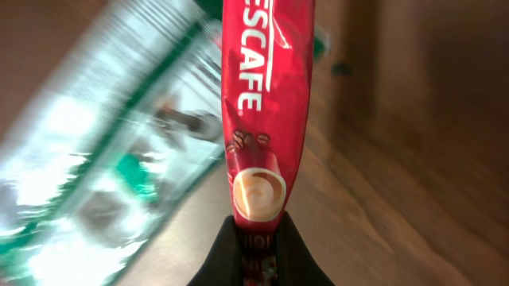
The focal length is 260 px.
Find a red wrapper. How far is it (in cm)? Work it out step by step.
Location: (267, 25)
Edge pixels: (223, 124), (305, 124)
Span in the image = 305 - 223 = 82 px
Real span: about 2.6 cm
Depth = focal length * real span / span in the image = 260 * 2.6 / 82 = 8.2 cm
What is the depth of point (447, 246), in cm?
17.7
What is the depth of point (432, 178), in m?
0.178
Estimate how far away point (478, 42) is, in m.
0.173
